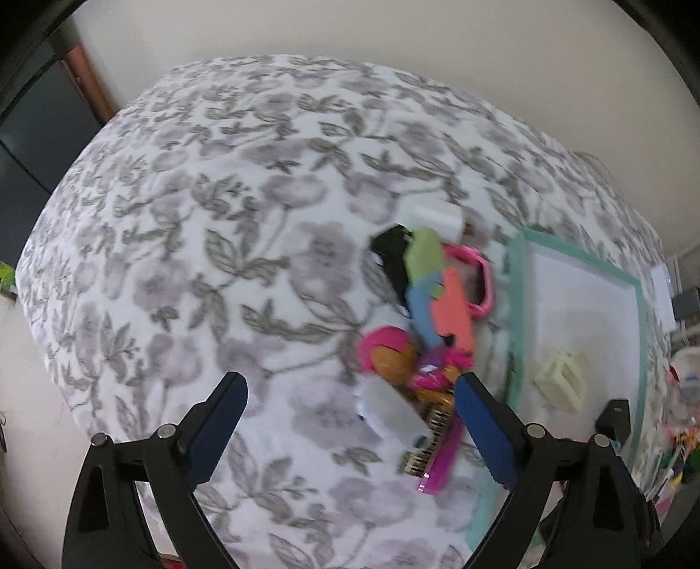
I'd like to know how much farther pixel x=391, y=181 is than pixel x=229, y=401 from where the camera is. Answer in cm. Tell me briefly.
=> Relative to the camera, pixel x=391, y=181 is deeper than pixel x=229, y=401 by 15.7cm.
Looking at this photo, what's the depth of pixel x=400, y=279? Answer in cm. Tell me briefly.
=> From where the picture was taken, pixel x=400, y=279 is about 19.2cm away.
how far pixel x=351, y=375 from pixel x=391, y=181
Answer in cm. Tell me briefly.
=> The direct distance between pixel x=351, y=375 and pixel x=391, y=181 works out to 18.7cm.
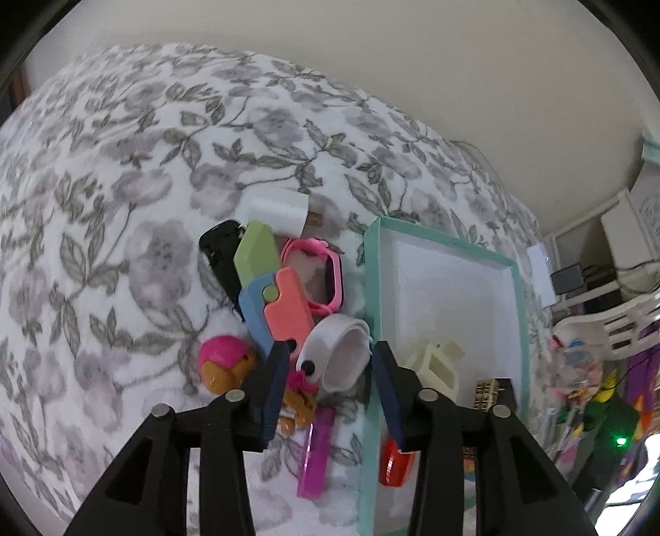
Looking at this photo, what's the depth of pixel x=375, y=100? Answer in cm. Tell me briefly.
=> From where the picture was taken, pixel x=375, y=100 is about 32.8cm away.
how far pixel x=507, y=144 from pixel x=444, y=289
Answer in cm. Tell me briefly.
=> The direct distance between pixel x=507, y=144 and pixel x=444, y=289 works out to 36.5cm.
